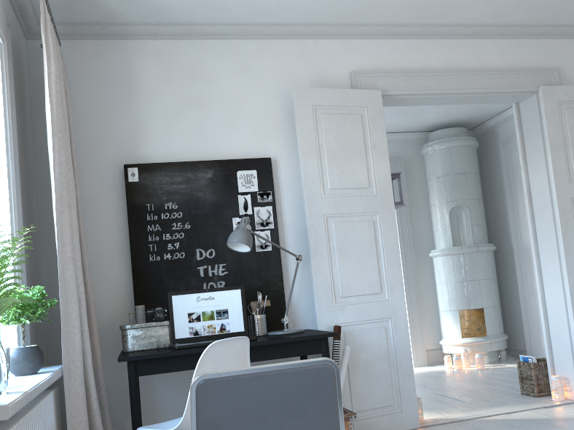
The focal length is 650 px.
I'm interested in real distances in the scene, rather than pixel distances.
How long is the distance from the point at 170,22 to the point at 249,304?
1.90 metres

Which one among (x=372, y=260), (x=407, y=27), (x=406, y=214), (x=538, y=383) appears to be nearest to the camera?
(x=372, y=260)

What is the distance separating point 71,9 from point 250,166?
1435 mm

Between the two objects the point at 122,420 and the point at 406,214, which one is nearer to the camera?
the point at 122,420

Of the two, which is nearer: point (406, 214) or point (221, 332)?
point (221, 332)

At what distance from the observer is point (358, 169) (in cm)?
438

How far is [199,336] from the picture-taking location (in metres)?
3.72

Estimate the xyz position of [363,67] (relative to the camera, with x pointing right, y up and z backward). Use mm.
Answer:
(542, 1049, -4617)

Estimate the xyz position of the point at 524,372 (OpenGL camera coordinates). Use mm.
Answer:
(1913, -1275, -5138)

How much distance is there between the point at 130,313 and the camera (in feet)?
12.4

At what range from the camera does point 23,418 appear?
90.1 inches

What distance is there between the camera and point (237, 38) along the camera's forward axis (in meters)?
4.44

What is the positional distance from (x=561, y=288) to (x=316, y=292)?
1.94 meters

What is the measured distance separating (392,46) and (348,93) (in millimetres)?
574

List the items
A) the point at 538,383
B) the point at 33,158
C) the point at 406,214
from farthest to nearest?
the point at 406,214, the point at 538,383, the point at 33,158

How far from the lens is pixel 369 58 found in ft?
15.2

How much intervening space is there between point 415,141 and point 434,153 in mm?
485

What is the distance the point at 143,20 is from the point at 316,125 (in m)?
1.29

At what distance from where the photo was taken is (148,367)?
332 centimetres

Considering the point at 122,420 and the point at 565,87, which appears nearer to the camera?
the point at 122,420

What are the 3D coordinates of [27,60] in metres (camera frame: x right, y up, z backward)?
(-1.63, 0.97, -4.12)

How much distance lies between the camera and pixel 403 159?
784 cm

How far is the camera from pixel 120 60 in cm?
425
